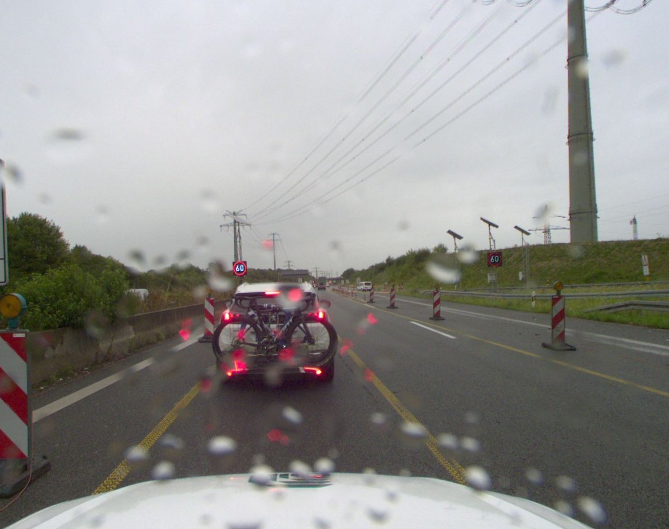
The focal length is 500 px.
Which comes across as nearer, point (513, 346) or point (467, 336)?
point (513, 346)

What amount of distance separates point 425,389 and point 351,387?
101 centimetres

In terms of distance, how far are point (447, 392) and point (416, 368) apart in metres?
1.93

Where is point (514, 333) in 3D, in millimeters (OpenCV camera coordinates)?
(5078, 1986, 14946)

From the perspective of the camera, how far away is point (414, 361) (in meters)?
9.74

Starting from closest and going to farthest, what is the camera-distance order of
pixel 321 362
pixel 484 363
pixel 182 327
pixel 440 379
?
pixel 321 362 → pixel 440 379 → pixel 484 363 → pixel 182 327

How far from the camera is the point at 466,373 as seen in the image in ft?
27.8

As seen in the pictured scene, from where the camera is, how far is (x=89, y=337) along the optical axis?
9413mm

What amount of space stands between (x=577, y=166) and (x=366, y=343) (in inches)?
3131

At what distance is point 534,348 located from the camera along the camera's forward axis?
11594mm

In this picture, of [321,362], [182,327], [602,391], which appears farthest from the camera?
[182,327]

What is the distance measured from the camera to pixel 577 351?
1125 cm

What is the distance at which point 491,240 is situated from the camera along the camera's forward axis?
40.4 meters

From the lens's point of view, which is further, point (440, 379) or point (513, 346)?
point (513, 346)

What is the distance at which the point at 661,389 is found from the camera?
23.7 ft

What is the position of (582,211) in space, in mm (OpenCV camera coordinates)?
(37055, -7722, 80709)

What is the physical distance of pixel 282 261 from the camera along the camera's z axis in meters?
6.64

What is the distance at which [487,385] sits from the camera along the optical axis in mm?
7535

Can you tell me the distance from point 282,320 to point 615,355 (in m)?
7.14

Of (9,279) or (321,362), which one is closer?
(321,362)

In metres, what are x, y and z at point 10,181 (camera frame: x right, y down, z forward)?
(-5.31, -1.33, 7.68)

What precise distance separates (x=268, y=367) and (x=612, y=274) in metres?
61.4

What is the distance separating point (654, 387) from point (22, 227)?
9870mm
